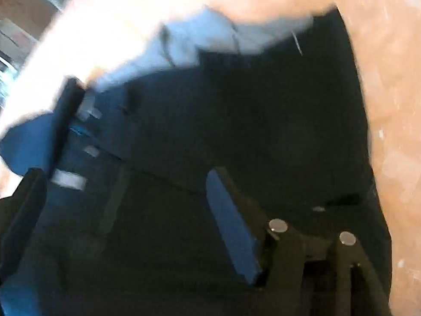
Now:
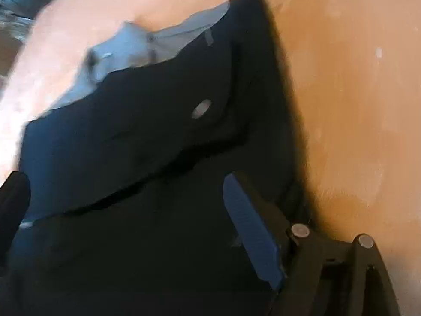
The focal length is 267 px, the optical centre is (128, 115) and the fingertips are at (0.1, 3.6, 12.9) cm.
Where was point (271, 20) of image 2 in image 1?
[351, 40]
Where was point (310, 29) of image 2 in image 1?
[379, 56]
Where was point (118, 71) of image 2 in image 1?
[195, 50]
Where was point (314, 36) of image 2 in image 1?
[382, 63]
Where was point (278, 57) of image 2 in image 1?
[357, 71]
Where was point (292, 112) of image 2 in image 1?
[362, 117]
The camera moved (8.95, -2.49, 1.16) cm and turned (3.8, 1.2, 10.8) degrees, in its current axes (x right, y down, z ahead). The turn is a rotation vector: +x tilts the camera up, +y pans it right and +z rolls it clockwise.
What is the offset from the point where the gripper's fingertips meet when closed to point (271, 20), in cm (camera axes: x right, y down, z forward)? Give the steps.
In image 1: (351, 40)
Lens distortion: too large to triangulate
Estimated depth: about 21.8 cm
Right of the camera: about 13.8 cm
Down from the camera: about -9.2 cm
From the fingertips = (right, down, depth) - fingertips = (13.8, -9.2, 21.8) - (0.1, 3.6, 12.9) = (13.7, -12.8, 8.9) cm
Between the fingers? no
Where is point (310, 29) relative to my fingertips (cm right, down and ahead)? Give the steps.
In image 1: (379, 56)
Lens distortion: too large to triangulate
Estimated depth: about 17.9 cm
Right of the camera: about 15.5 cm
Down from the camera: about -7.3 cm
From the fingertips = (right, down, depth) - fingertips = (15.5, -7.3, 17.9) - (0.1, 3.6, 12.9) = (15.4, -10.9, 5.0) cm
Between the fingers? no
